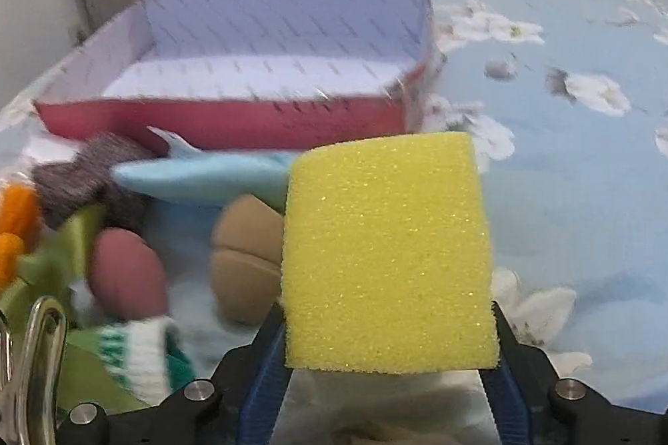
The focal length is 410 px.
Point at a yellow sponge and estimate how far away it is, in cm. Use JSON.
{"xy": [385, 286], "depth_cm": 10.0}
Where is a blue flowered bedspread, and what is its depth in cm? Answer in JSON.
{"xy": [607, 90], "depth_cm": 27.6}
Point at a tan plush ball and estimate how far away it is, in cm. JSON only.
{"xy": [248, 232], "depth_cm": 15.5}
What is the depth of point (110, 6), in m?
1.130
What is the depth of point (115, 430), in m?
0.061
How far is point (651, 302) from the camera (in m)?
0.159
